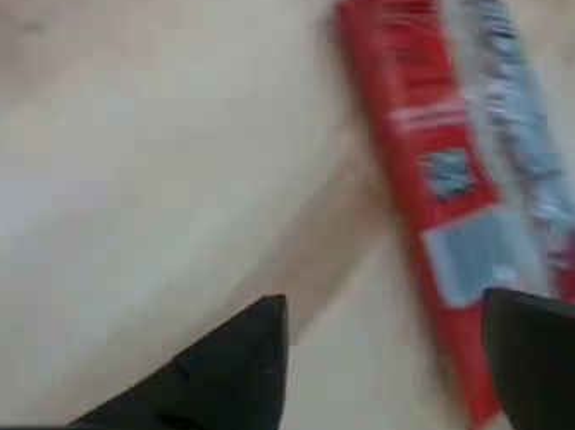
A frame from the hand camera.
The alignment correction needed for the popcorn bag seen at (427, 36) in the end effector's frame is 3cm right and 5cm up.
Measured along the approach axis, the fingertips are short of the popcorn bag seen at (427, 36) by 14cm.
